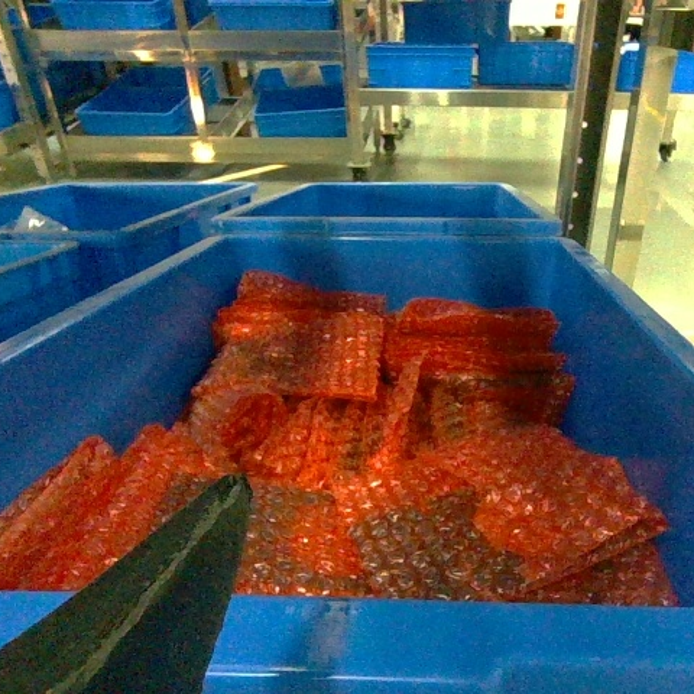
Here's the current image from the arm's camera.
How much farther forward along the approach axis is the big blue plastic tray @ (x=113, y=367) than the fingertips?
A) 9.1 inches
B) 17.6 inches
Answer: A)
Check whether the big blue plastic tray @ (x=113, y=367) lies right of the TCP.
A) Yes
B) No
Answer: B)
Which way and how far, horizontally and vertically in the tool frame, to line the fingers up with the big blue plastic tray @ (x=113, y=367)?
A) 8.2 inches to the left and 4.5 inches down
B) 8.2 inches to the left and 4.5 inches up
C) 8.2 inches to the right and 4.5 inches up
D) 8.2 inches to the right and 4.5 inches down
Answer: A)
